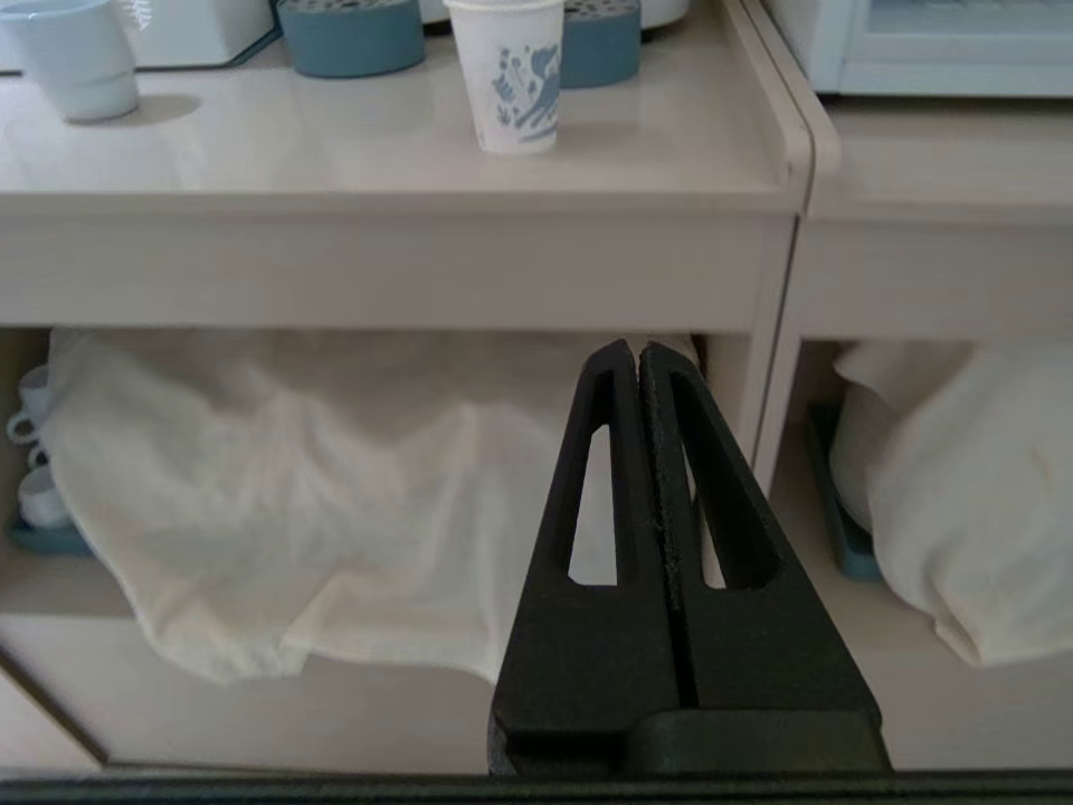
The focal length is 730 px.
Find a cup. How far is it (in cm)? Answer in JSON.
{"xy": [522, 104], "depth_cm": 44.7}
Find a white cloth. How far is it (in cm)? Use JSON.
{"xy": [303, 471], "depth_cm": 74.1}
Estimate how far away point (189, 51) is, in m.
0.633
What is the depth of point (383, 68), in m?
0.611
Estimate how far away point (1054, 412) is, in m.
0.643
